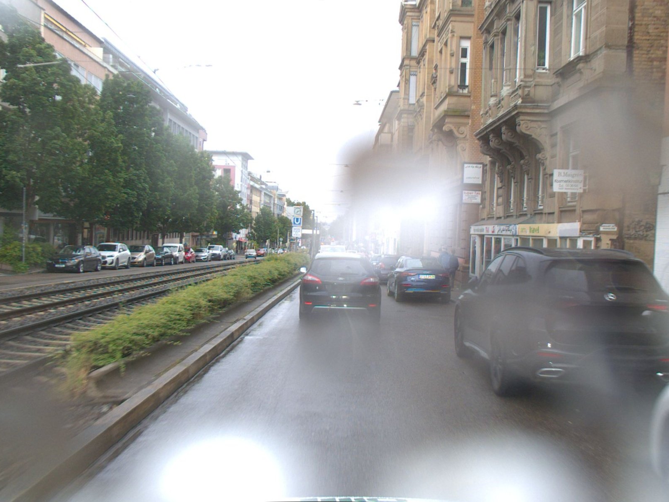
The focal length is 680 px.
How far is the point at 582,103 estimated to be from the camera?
16.7 meters

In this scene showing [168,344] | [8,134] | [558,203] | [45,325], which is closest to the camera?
[168,344]

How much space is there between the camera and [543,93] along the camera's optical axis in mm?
18849

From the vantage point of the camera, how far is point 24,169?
34166 mm

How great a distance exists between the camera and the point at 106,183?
138ft

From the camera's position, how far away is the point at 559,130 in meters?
18.2

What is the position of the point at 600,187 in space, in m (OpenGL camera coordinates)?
(6.03, 1.37, -15.44)

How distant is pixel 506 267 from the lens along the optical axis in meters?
8.41

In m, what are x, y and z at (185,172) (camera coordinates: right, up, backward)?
(-14.47, 7.23, -64.93)

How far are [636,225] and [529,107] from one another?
4759 mm

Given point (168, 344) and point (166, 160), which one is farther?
point (166, 160)

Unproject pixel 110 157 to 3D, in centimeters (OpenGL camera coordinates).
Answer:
(-1452, 576, -4333)

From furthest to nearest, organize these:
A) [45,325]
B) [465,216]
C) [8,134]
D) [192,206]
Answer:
[192,206], [8,134], [465,216], [45,325]

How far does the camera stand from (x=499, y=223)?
22.9 m

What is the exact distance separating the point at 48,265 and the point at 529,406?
35032mm

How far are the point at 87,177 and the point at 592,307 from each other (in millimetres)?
39784

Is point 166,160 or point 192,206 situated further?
point 192,206

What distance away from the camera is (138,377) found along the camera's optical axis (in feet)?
21.3

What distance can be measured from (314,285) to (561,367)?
7.68m

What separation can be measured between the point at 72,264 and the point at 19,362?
96.6ft

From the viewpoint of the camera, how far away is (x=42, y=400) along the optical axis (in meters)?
6.12

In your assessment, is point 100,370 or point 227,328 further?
point 227,328

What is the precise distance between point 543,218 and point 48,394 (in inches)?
633
